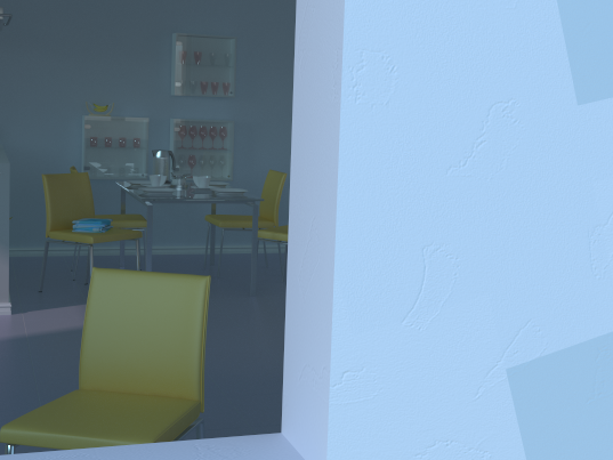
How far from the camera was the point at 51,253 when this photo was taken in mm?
7428

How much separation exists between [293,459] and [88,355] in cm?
159

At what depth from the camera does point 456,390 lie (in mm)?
1316

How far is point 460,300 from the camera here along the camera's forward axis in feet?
4.27

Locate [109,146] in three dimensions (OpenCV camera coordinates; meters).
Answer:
(-1.40, -0.60, 7.30)

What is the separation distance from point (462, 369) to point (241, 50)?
6560mm

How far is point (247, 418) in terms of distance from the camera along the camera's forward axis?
3.82 metres

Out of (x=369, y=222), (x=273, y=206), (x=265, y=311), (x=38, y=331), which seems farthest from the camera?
(x=273, y=206)

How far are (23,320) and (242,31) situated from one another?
10.4 feet

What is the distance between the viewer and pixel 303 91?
1.36 meters

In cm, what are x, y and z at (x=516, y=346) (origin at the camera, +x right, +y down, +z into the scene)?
(28, 15, 134)

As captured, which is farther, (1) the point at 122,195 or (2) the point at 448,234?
(1) the point at 122,195

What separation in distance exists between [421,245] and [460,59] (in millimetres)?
239

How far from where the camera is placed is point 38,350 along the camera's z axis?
473 cm

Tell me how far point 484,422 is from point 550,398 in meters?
0.10

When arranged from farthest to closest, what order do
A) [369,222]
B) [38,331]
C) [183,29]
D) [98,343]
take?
[183,29], [38,331], [98,343], [369,222]

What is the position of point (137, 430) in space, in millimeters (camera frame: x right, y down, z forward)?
(-404, 482, 2476)

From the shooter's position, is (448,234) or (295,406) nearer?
(448,234)

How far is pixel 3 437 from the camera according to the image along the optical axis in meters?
2.49

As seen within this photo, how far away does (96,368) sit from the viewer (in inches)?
112

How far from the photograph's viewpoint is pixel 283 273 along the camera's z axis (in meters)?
6.65

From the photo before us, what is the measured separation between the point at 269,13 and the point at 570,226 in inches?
259

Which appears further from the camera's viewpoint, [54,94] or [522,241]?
[54,94]
